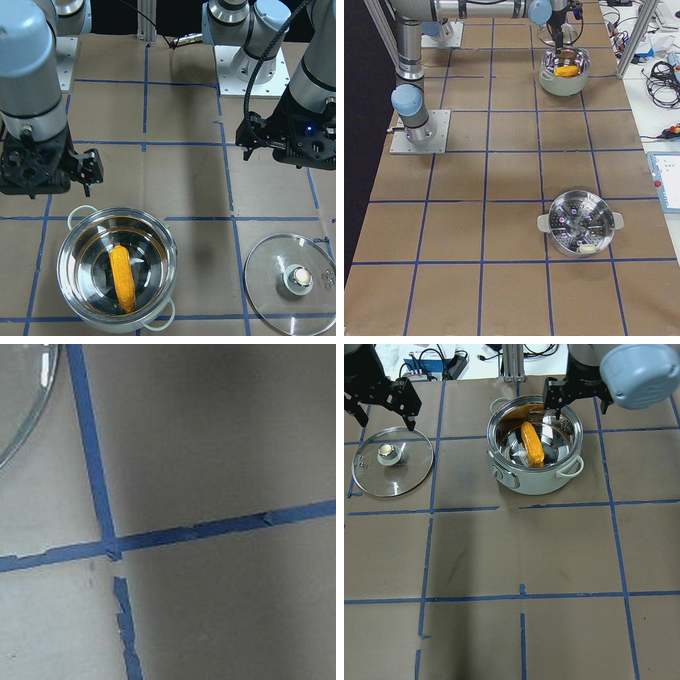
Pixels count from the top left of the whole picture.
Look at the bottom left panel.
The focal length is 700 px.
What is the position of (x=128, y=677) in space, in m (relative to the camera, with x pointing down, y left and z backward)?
(0.112, 0.027, -0.478)

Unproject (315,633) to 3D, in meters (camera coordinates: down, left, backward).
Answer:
(0.081, -0.098, -0.484)

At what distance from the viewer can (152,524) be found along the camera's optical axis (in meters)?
0.460

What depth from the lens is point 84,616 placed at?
467mm

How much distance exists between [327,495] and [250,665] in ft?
0.411

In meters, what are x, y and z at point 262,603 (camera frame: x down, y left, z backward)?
(0.061, -0.062, -0.477)

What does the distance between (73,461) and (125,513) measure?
0.048m

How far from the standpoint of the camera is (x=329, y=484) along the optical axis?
18.33 inches

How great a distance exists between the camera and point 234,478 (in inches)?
18.08

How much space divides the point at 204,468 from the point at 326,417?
8.3 centimetres

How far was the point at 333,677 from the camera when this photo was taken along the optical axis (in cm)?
49.1

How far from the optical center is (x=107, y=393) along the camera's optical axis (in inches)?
17.38

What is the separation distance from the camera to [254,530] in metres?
0.467

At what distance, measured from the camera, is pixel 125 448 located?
44.9 cm

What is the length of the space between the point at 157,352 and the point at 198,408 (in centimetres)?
4.4

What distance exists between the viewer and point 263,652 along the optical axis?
0.483 meters

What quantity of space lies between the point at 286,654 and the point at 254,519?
3.79 inches
